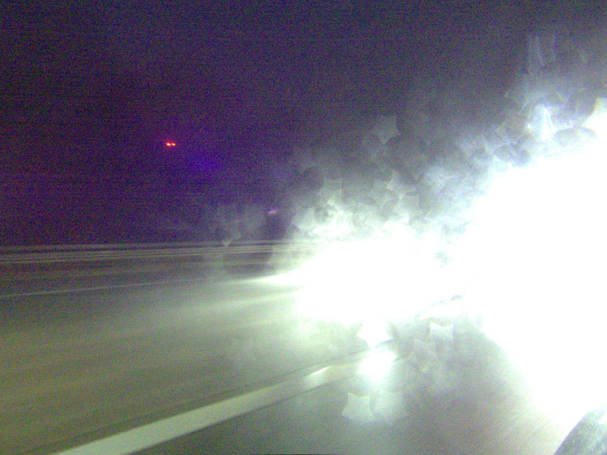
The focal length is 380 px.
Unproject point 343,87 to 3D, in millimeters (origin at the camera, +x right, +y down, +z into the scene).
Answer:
(118, -398, 1107)

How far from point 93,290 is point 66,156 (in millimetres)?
13687

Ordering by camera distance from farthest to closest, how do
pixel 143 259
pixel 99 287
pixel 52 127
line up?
pixel 52 127 → pixel 143 259 → pixel 99 287

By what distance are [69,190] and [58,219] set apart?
1.75 metres

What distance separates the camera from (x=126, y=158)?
2103 centimetres

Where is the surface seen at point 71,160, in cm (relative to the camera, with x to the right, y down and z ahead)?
(-1236, -345, 1987)

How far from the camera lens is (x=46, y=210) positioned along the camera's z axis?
17.0 metres

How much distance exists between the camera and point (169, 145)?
21.0 metres

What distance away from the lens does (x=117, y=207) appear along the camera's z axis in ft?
58.6

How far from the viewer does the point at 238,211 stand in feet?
78.0

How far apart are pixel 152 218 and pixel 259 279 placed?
11.8 meters

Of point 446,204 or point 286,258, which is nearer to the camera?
point 286,258

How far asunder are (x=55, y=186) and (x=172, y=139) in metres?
7.68

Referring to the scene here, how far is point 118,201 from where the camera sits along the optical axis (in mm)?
17629

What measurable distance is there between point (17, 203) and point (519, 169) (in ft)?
237

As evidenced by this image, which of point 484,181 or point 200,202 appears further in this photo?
point 484,181

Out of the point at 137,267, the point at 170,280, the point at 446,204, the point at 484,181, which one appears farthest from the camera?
the point at 484,181

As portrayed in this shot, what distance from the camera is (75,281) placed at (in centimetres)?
990

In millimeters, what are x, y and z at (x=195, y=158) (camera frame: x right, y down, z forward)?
(-7167, -4389, 24819)

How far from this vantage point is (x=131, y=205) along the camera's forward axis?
18.1 m

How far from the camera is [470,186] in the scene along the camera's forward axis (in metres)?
36.9

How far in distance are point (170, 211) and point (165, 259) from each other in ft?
34.1

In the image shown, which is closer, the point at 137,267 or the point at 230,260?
the point at 137,267
